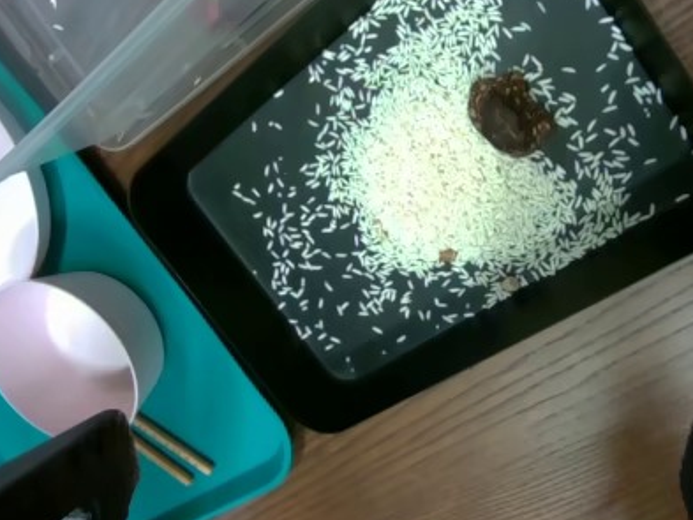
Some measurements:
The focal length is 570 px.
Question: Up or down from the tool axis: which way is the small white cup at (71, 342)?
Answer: Down.

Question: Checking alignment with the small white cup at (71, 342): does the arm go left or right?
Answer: Left.

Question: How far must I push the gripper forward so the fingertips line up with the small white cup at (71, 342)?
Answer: 262 millimetres.

